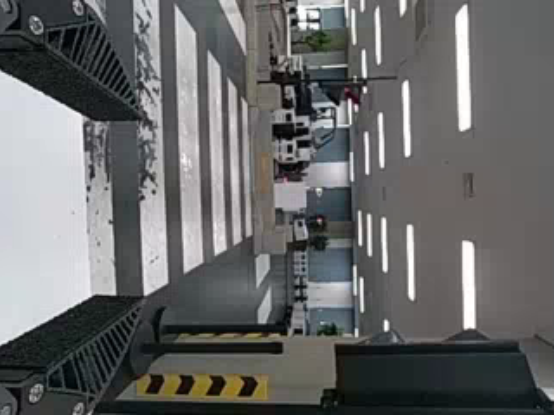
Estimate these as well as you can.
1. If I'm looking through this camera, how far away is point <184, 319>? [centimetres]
310.3 cm.
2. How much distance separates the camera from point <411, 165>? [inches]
240.2 in.
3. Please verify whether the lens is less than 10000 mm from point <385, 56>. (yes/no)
Yes.
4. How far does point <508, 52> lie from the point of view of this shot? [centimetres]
300.9 cm.
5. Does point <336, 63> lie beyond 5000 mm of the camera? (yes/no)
Yes.
